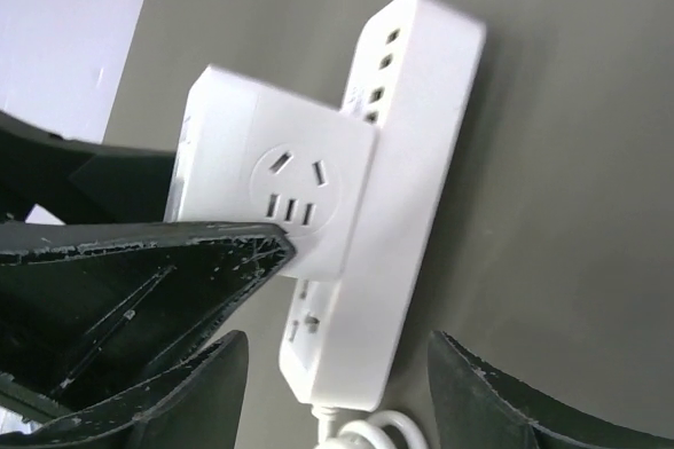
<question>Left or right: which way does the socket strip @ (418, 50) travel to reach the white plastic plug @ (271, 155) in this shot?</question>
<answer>left</answer>
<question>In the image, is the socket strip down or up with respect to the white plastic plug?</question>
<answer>up</answer>
